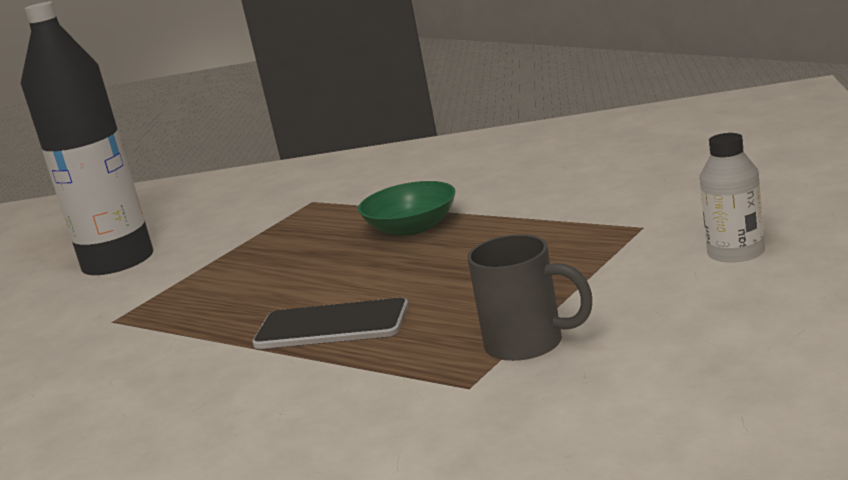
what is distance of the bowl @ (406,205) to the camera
Approx. 134.1 centimeters.
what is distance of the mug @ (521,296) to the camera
Approx. 95.2 centimeters.
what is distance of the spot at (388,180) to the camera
Approx. 147.7 centimeters.
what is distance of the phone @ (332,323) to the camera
Approx. 109.1 centimeters.
